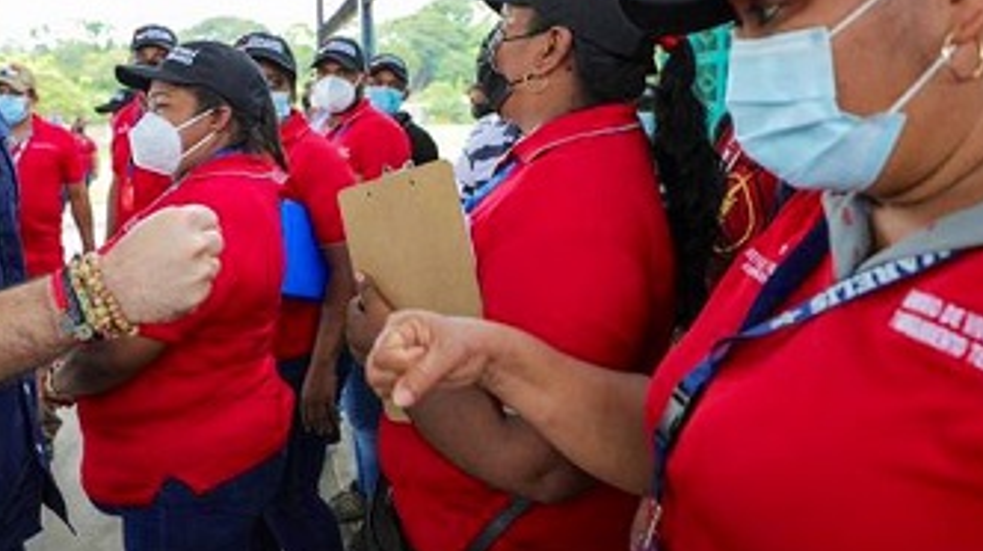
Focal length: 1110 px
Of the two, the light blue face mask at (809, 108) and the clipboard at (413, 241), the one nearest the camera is the light blue face mask.
